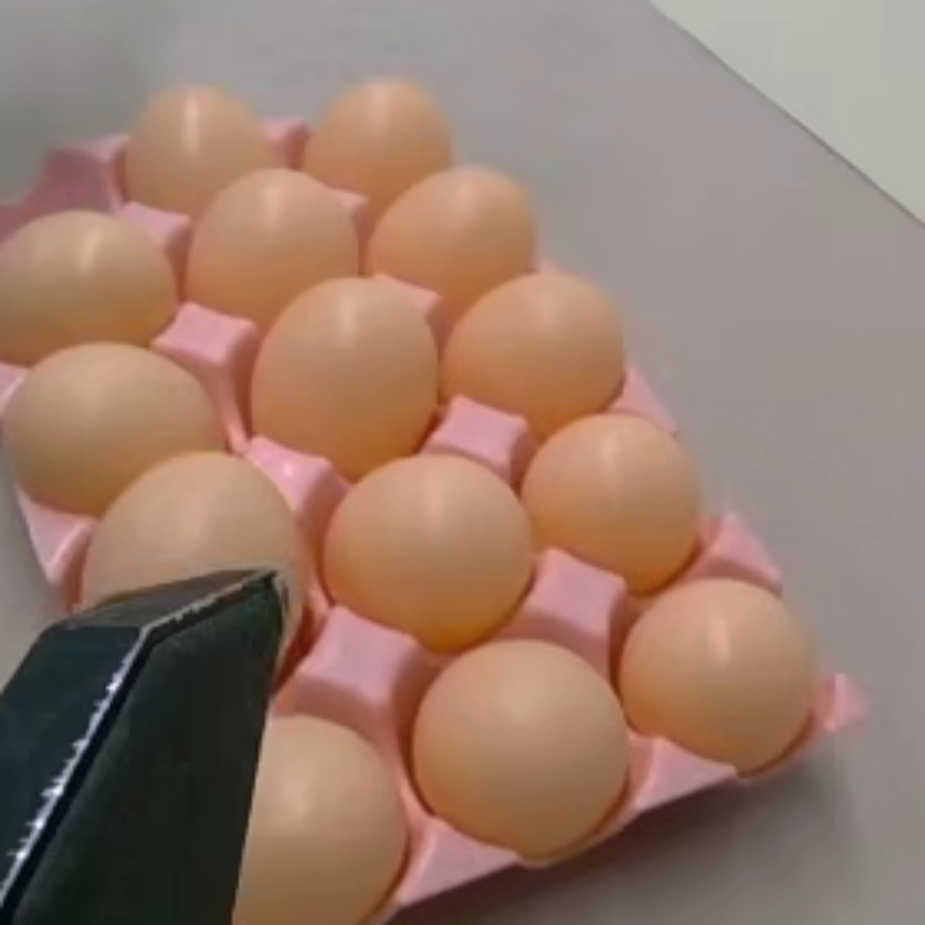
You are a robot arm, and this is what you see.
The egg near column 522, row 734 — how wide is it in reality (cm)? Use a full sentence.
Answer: The true width of the egg near column 522, row 734 is 3.9 cm.
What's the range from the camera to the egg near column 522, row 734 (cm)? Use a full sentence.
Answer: The depth of the egg near column 522, row 734 is 22.3 cm.
